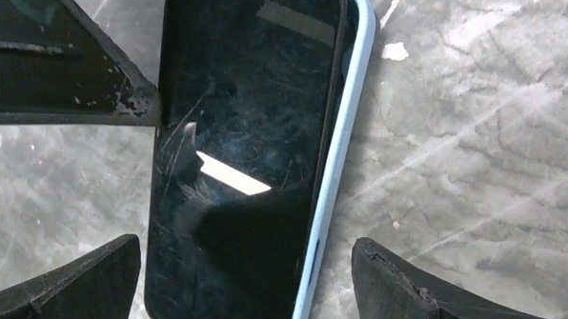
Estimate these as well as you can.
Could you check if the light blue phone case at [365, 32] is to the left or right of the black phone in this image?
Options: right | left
right

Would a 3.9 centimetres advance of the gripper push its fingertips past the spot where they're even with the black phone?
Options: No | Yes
No

